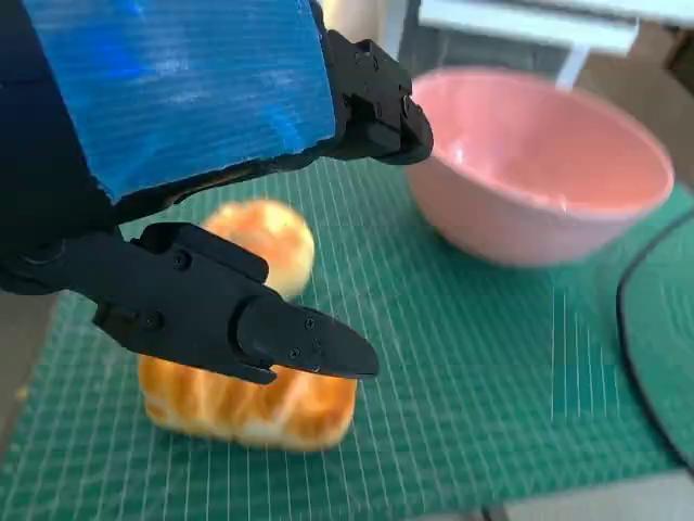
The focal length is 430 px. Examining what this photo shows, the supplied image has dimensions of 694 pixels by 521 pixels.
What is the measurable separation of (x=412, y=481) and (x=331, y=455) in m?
0.044

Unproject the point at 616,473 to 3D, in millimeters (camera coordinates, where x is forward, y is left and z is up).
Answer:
(236, -152, -118)

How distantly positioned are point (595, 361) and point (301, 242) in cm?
21.4

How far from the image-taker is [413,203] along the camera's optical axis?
0.376 meters

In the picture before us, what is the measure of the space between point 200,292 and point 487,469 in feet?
0.675

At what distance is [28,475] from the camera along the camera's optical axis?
0.198m

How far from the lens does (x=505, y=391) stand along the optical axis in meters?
0.262

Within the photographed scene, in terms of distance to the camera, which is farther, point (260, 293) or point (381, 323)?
point (381, 323)

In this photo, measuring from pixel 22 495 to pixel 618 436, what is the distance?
0.316 metres

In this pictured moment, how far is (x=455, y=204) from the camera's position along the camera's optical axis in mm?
291

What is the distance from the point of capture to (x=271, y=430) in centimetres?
19.5

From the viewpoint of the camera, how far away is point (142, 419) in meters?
0.221

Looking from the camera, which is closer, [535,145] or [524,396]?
[524,396]

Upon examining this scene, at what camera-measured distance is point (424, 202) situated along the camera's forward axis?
317mm

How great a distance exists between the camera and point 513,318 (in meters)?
0.303

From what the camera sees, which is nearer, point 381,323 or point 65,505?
point 65,505

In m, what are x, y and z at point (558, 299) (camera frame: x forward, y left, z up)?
(0.322, -0.162, -0.027)

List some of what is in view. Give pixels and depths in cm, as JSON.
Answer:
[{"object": "bun", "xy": [266, 232], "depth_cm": 26.6}, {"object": "loaf", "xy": [255, 407], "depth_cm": 19.2}, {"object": "bowl", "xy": [542, 163], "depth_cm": 38.1}]
